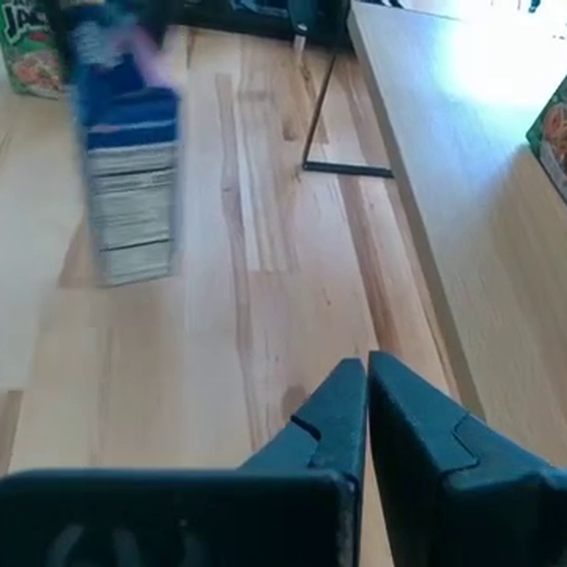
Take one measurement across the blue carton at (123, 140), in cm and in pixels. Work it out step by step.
Physical size ≈ 4.7 cm
Opposite edges: (82, 146), (177, 133)
Size in the image = √((177 - 82)² + (146 - 133)²) = 96 px
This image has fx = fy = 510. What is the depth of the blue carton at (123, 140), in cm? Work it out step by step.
Depth = focal length × physical size / size in the image = 510 × 4.7 / 96 = 25.0 cm
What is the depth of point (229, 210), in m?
0.407
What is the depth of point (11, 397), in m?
0.284
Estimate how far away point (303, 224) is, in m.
0.416
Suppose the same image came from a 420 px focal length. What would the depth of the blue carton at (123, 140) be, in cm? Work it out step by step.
Depth = focal length × physical size / size in the image = 420 × 4.7 / 96 = 20.6 cm
